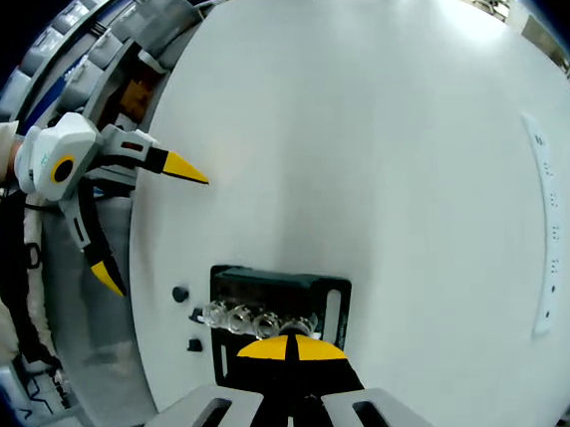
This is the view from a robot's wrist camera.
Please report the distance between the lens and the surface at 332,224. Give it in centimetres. Approximately 18.0 centimetres
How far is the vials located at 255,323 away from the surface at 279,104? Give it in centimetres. Approximately 21.6 centimetres
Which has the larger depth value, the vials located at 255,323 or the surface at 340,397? The vials located at 255,323
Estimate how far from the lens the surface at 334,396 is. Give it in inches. Approximately 1.7 inches
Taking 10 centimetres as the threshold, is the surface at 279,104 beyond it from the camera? Yep
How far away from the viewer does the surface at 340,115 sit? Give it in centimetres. Approximately 19.2 centimetres
